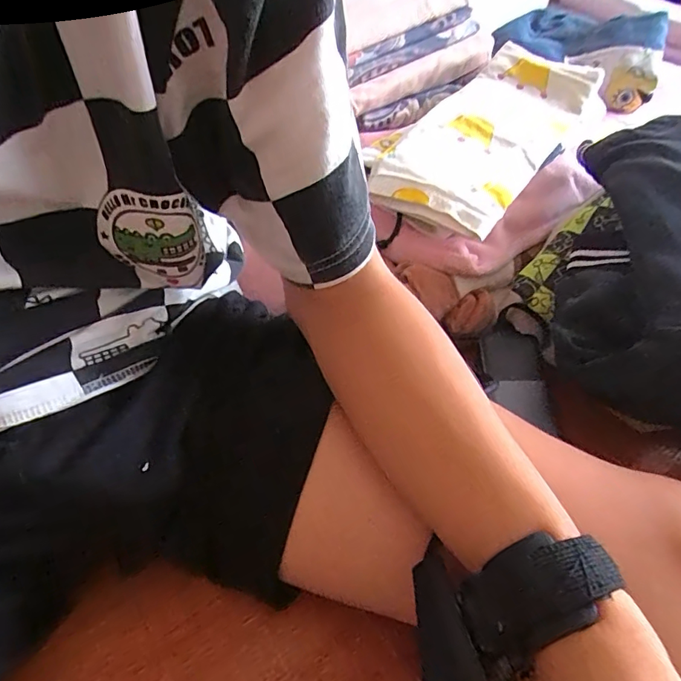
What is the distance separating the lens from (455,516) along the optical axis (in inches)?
9.08

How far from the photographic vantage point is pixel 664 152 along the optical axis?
1.426 feet

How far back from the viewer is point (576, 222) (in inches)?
17.53

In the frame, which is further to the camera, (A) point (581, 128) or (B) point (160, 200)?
(A) point (581, 128)

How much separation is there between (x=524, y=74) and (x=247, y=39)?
18.38 inches

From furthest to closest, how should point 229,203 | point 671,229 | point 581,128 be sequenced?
1. point 581,128
2. point 671,229
3. point 229,203

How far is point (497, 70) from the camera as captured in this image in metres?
0.571

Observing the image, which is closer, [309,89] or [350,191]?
[309,89]

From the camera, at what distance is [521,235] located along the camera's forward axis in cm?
50.3

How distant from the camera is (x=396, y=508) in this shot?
26.4 cm

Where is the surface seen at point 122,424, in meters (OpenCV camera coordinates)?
(-0.128, 0.049, 0.280)

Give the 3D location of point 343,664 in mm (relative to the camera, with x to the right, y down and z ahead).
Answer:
(2, 206, 306)

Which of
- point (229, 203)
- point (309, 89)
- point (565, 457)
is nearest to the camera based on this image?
point (309, 89)

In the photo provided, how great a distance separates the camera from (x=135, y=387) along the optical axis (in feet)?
0.978

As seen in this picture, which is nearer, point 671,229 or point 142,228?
point 142,228

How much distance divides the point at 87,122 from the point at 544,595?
292 millimetres

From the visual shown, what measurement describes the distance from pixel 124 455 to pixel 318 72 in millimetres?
223

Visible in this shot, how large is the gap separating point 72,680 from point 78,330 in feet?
0.717

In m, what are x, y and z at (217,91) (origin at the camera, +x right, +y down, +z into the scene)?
(-0.061, -0.124, 0.240)

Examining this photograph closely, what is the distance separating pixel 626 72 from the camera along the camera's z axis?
625mm

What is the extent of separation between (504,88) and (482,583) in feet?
1.784

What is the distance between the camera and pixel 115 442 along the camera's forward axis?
272mm

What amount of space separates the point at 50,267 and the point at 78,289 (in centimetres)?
1.9
